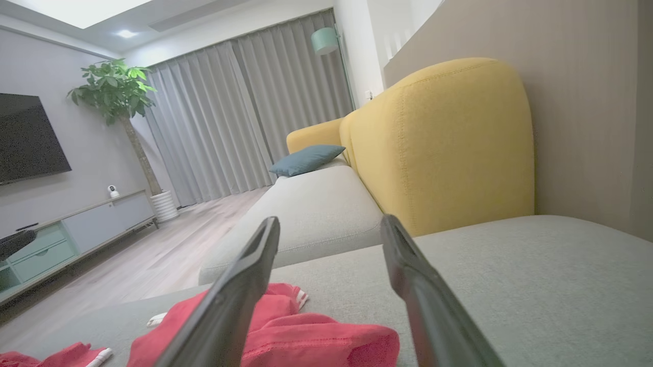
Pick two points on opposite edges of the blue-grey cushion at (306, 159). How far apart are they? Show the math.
Real span: about 51.5 cm
Edges: (275, 173), (340, 146)
Span in pixels = sqrt((340 - 275)^2 + (173 - 146)^2) = 70 px
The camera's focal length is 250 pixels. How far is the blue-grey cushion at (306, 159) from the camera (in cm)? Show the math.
Depth = focal length * real span / span in pixels = 250 * 51.5 / 70 = 183.9 cm
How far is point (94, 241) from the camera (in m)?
2.115
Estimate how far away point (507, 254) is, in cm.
34.5
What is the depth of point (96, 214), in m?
2.196
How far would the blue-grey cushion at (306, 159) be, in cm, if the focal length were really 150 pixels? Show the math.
Depth = focal length * real span / span in pixels = 150 * 51.5 / 70 = 110.4 cm
